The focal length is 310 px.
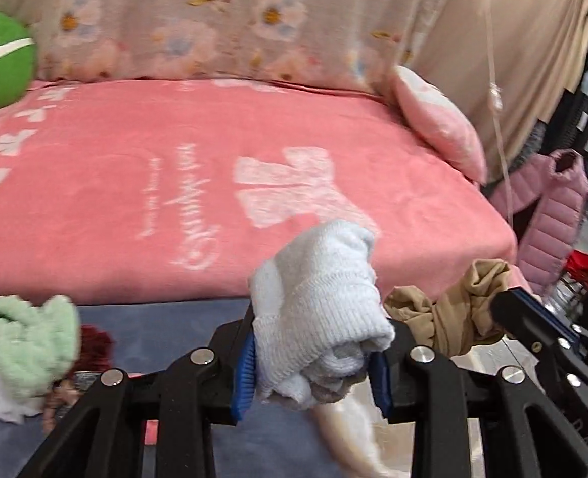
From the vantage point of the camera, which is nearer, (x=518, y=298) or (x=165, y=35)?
(x=518, y=298)

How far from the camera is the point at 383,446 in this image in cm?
29.4

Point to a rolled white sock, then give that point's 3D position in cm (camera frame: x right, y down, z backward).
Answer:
(321, 317), at (0.7, 2.1, -8.0)

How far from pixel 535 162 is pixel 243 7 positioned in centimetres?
116.2

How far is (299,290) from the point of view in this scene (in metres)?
0.088

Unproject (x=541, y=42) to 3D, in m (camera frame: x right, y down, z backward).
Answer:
(0.997, -0.778, -0.762)

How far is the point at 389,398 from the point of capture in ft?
0.223

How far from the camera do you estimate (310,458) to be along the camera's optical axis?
0.272 meters

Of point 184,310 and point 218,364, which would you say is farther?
point 184,310

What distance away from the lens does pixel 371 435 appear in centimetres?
27.4

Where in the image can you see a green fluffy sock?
(27, 342)

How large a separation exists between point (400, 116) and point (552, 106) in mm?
748

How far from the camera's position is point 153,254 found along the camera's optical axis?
35.1 centimetres

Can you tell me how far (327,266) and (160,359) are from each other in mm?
305

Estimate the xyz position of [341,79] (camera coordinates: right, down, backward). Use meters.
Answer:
(0.153, -0.530, -0.932)

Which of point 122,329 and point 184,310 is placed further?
point 184,310

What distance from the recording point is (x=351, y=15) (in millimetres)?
753

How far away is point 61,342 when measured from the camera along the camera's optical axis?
230 millimetres

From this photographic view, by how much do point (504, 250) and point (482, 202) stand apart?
5.79 inches
